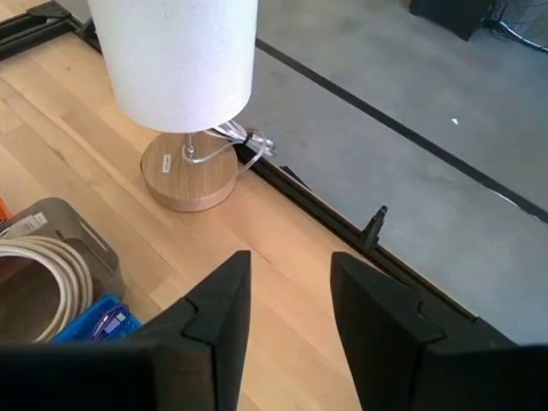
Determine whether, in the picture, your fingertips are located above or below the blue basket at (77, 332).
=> above
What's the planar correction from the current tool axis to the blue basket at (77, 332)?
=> left 201 millimetres / down 204 millimetres
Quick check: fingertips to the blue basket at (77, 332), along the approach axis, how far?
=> 215 millimetres
